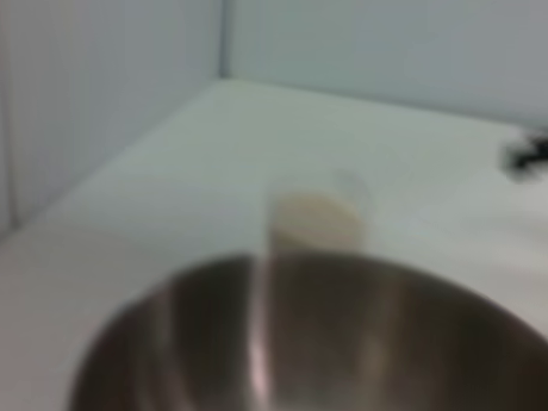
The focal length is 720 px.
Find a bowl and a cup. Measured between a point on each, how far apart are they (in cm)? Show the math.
Bowl: pixel (331, 342), depth ≈ 39.9 cm
Cup: pixel (315, 220), depth ≈ 47.8 cm
Gap across the image ≈ 5.7 cm
Depth gap = 47.8 − 39.9 = 7.9 cm
Straight-line distance = √(gap across the image² + depth gap²) = √(5.7² + 7.9²) = 9.7 cm
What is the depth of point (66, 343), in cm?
45.4
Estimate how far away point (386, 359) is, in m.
0.390
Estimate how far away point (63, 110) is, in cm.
58.8
